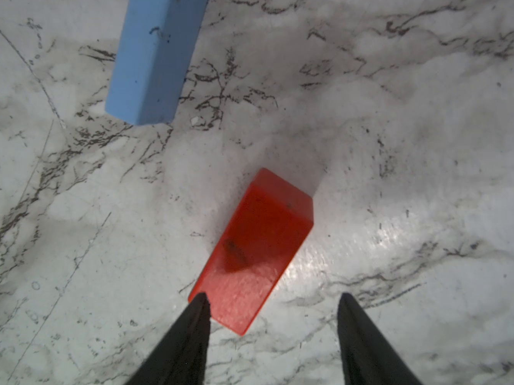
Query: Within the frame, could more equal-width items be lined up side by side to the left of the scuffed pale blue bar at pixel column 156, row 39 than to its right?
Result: no
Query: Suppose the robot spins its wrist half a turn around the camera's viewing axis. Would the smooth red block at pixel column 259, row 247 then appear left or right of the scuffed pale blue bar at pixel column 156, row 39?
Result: left
